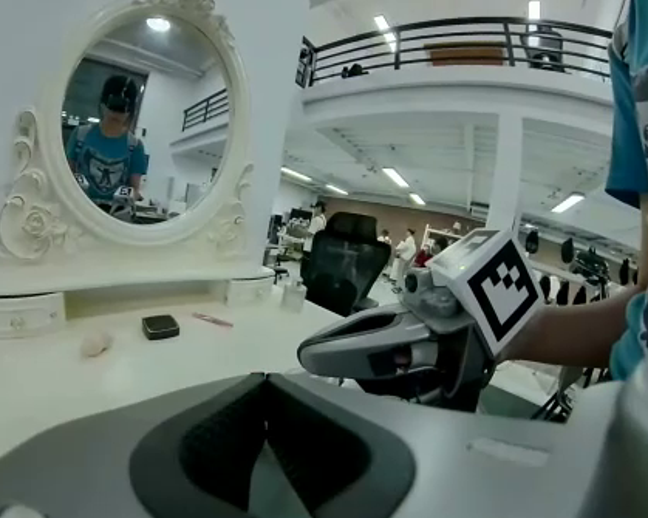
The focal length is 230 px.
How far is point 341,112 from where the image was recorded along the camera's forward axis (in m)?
2.675

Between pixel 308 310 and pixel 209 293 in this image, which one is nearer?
pixel 209 293

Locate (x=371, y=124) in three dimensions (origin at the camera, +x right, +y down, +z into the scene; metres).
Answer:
(0.665, -1.688, 2.802)

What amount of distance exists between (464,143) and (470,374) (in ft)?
11.818

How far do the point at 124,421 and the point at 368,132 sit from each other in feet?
13.061

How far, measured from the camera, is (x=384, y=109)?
237.2cm

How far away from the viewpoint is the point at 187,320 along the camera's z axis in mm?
452

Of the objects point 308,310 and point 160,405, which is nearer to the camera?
point 160,405

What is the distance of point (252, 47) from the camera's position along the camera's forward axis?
55.5 centimetres

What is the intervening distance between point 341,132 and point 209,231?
3.703m

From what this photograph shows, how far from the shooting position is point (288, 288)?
672 mm

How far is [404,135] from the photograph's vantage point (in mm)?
3251

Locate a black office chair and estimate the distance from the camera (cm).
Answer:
(341, 262), 149.2 cm

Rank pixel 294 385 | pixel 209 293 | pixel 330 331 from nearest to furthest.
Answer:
pixel 294 385 < pixel 330 331 < pixel 209 293

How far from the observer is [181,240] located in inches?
21.43

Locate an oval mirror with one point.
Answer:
[144,129]

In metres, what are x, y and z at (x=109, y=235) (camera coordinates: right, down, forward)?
(-0.469, -0.056, 0.376)

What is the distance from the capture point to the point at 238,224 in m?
0.695

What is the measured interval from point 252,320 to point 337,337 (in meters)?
0.413
